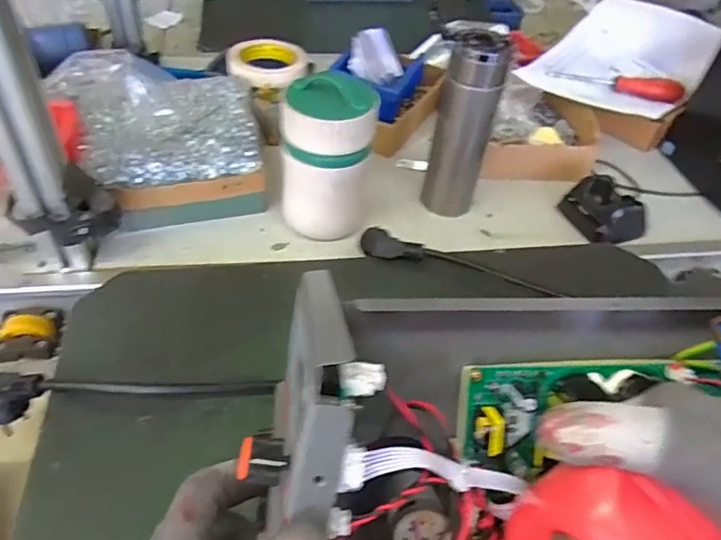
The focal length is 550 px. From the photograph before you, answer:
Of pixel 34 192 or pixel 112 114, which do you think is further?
pixel 112 114

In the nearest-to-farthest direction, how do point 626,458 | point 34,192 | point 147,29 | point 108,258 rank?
point 626,458 → point 34,192 → point 108,258 → point 147,29

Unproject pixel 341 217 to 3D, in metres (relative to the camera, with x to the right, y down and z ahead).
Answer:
(-0.021, -0.057, 0.598)

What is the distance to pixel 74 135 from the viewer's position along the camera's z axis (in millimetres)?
594

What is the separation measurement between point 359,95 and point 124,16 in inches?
19.54

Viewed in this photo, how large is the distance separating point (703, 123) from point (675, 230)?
191 millimetres

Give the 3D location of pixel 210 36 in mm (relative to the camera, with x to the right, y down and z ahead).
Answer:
(-293, -455, 1063)

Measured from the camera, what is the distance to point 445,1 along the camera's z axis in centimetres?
130.2

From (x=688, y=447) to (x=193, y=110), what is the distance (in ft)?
2.087

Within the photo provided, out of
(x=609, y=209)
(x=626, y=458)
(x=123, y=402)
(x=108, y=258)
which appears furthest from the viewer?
(x=609, y=209)

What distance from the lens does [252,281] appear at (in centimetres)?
52.7

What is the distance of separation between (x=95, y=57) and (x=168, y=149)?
134 mm

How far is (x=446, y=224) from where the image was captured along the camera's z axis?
66.1cm

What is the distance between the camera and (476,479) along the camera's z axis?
0.779 feet

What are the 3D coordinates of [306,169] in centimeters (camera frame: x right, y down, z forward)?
(-5.6, -10.4, 56.7)

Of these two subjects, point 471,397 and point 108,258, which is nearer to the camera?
point 471,397

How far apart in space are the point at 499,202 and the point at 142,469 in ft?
1.683

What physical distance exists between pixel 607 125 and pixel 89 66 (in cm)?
68.6

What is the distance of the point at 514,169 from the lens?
73.1 cm

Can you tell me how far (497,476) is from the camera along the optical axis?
0.781 feet

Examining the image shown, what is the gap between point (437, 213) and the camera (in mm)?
677

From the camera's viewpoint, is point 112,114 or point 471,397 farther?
point 112,114

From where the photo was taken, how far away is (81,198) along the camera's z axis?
51.8 cm
